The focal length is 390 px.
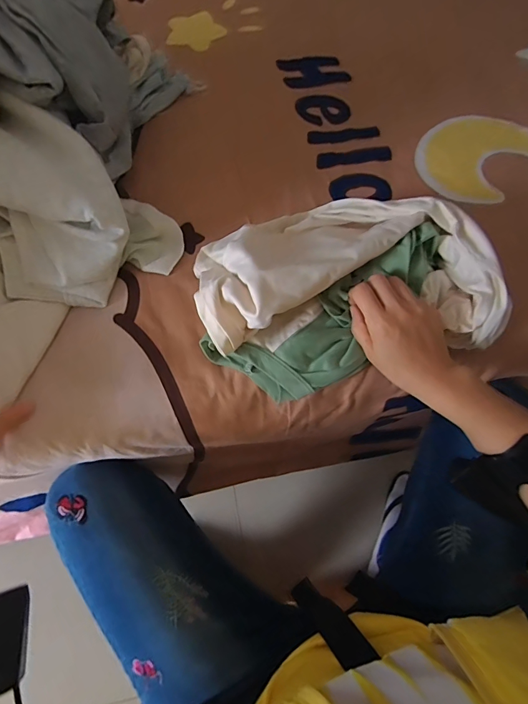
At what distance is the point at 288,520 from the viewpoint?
855mm

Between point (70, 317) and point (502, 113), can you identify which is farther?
point (502, 113)

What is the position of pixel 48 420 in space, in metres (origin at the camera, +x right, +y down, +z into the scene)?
(-0.222, 0.070, 0.406)

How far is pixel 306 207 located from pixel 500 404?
0.32 metres

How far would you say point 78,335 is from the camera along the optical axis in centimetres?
43.7

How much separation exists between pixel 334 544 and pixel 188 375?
0.62 metres

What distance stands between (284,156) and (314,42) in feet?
0.96

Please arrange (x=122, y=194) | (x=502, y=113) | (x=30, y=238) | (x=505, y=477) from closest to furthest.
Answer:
(x=505, y=477), (x=30, y=238), (x=122, y=194), (x=502, y=113)

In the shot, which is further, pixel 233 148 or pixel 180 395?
pixel 233 148

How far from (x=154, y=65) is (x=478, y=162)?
485 mm

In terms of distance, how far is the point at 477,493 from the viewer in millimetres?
393

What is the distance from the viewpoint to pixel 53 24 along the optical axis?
15.83 inches

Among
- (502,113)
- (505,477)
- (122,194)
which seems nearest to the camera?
(505,477)

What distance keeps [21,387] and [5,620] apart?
0.681 ft

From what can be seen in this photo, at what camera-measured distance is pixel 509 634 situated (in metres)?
0.26

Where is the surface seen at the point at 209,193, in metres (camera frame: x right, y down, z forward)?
(-0.074, -0.213, 0.532)

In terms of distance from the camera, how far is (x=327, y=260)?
40.5 cm

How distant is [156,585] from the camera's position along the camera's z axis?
427mm

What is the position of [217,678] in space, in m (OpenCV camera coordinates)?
(-0.048, 0.335, 0.404)

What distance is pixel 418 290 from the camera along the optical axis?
16.96 inches

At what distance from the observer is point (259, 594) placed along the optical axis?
19.56 inches

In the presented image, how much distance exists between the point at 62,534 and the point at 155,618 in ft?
0.45
